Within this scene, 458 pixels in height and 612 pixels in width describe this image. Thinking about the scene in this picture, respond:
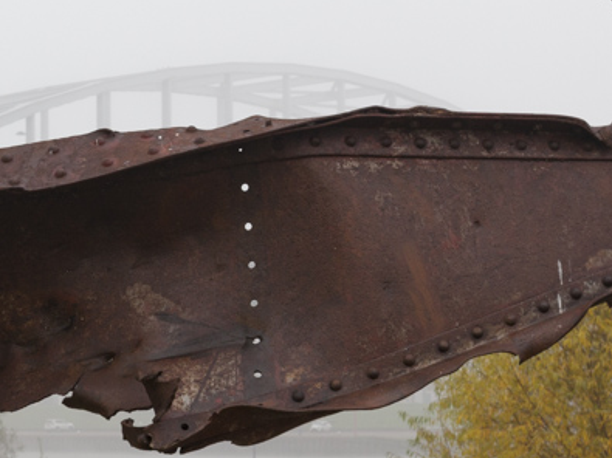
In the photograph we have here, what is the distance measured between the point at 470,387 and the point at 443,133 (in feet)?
34.7

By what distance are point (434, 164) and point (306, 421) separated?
0.97 metres

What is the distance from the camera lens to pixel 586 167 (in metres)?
4.01

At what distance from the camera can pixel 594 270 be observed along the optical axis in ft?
13.0

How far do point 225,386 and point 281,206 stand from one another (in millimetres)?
629

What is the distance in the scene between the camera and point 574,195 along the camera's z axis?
399 centimetres

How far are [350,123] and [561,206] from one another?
78cm

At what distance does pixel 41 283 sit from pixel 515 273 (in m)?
1.64

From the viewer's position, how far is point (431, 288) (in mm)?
3847

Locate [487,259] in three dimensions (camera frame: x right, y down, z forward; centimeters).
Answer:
(60, 10, 390)

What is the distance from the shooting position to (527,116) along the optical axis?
3.90 meters

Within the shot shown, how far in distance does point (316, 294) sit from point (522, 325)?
69 cm

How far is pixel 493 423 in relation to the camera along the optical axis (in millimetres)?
13770

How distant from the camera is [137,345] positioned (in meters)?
3.87

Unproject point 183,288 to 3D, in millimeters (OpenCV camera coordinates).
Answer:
(-418, 204, 3867)

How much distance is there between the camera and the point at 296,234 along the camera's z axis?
3838 mm

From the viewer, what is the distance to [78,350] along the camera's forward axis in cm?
397

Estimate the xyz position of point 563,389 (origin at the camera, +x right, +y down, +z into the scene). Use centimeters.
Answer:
(294, 186, 1345)
